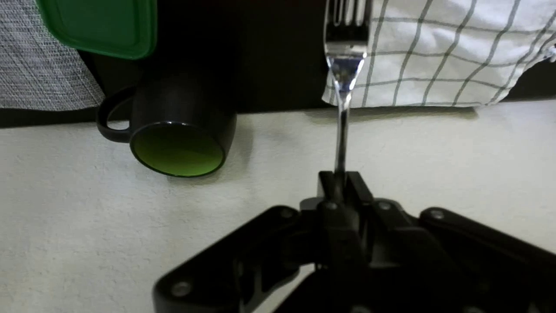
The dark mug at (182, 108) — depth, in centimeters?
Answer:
28.0 centimeters
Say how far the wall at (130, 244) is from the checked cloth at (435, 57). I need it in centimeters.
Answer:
37.2 centimeters
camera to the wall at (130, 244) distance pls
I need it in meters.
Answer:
0.327 meters
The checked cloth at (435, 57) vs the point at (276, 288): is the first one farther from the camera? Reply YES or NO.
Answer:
YES
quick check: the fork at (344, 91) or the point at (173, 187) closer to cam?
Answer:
The fork at (344, 91)
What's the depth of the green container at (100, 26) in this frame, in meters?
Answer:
0.274 meters
